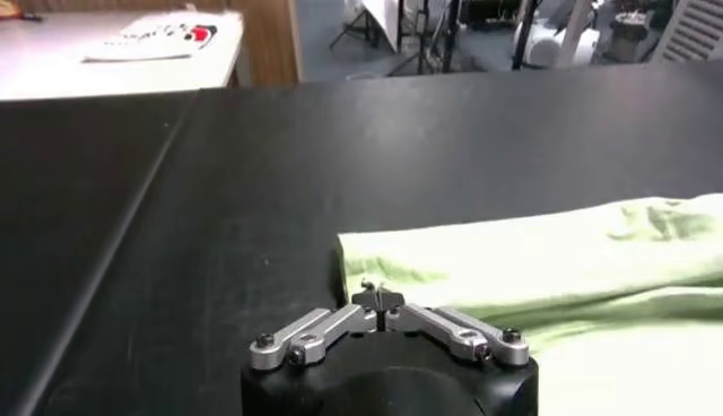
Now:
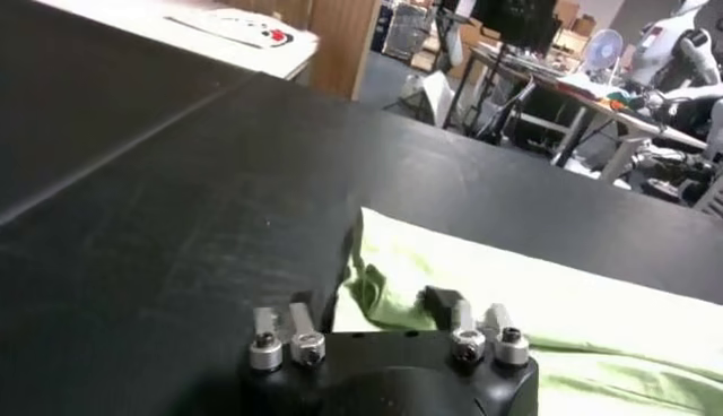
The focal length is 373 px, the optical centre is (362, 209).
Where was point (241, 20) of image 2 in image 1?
[159, 32]
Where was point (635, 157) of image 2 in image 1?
[595, 3]
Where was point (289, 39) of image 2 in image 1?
[213, 30]
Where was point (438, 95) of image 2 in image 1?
[382, 8]
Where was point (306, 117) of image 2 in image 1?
[260, 125]
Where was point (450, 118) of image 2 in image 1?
[401, 27]
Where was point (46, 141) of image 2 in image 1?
[49, 264]
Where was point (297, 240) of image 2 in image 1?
[295, 268]
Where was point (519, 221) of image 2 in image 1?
[485, 156]
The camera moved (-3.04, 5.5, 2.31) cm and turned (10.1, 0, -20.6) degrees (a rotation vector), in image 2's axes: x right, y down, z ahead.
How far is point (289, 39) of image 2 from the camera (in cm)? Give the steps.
Same point in image 1: (213, 30)
Lens distortion: small
Without the rotation = (213, 30) rotated by (-10.1, 0, 20.6) degrees = (280, 67)
Disparity in y = 67 − 39 = 28 px
Pixels from centre = 67 − 209 = -142 px
Depth = (focal length × move down − pixels from centre × move ahead) ÷ disparity = (373 × 5.5 − (-142) × 2.31) ÷ 28 = (2051.5 − (-328.02)) ÷ 28 = 2379.52 ÷ 28 = 85.0 cm
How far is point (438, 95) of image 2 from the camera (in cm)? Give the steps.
Same point in image 1: (382, 8)
Lens distortion: small
Without the rotation = (382, 8) rotated by (-10.1, 0, 20.6) degrees = (434, 103)
Disparity in y = 103 − 95 = 8 px, too small to triangulate
Estimated depth ≈ 322.8 cm
